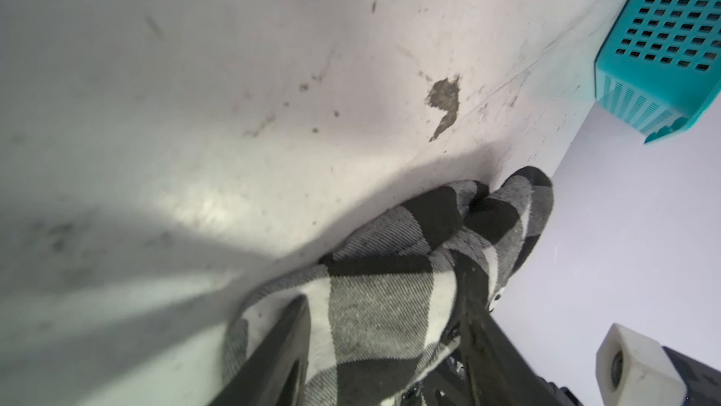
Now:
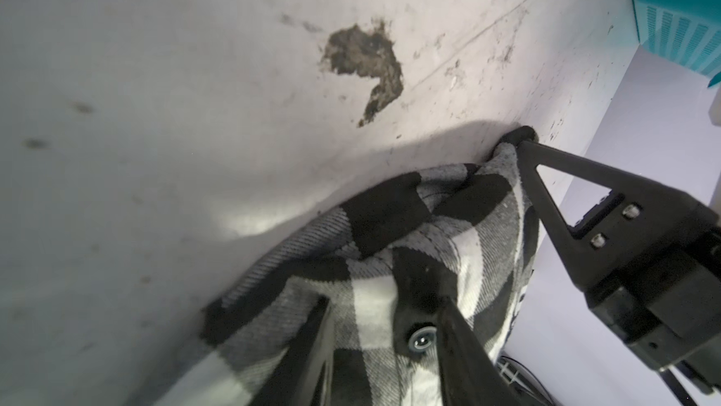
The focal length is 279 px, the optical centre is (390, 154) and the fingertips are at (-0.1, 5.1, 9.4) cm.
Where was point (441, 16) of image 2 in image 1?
[485, 75]
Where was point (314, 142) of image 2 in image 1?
[407, 148]
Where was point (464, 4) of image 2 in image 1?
[498, 68]
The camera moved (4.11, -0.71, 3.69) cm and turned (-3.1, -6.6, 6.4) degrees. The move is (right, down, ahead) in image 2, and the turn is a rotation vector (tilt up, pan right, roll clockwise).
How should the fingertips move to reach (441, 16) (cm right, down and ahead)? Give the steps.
Match in image 1: (485, 75)
Lens distortion: small
Without the rotation = (485, 75) rotated by (3.1, 6.6, -6.4) degrees = (514, 42)
Parallax in x = 514 - 441 = 73 px
Pixels from centre = 514 - 390 = 124 px
Depth = (focal length * move right - pixels from centre * move ahead) / parallax = (279 * 4.11 - 124 * 3.69) / 73 = (1146.69 - 457.56) / 73 = 689.13 / 73 = 9.4 cm
Right of the camera: about 1.7 cm
Down from the camera: about -4.4 cm
From the fingertips = (right, down, depth) - fingertips = (1.7, -4.4, 9.4) - (-0.1, 5.1, 9.4) = (1.8, -9.5, 0.0) cm
Would closing now pinch that exact spot? no
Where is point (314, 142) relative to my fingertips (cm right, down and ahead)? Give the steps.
Match in image 1: (407, 148)
Lens distortion: small
Without the rotation = (407, 148) rotated by (3.1, 6.6, -6.4) degrees = (438, 129)
Parallax in x = 438 - 314 = 124 px
Pixels from centre = 438 - 390 = 48 px
Depth = (focal length * move right - pixels from centre * move ahead) / parallax = (279 * 4.11 - 48 * 3.69) / 124 = (1146.69 - 177.12) / 124 = 969.57 / 124 = 7.8 cm
Right of the camera = (x - centre x) * depth / focal length = (314 - 390) * 7.8 / 279 = -2.1 cm
Down from the camera = (y - centre y) * depth / focal length = (142 - 154) * 7.8 / 279 = -0.3 cm
From the fingertips = (right, down, depth) - fingertips = (-2.1, -0.3, 7.8) - (-0.1, 5.1, 9.4) = (-2.0, -5.4, -1.6) cm
Would closing now pinch that exact spot? no
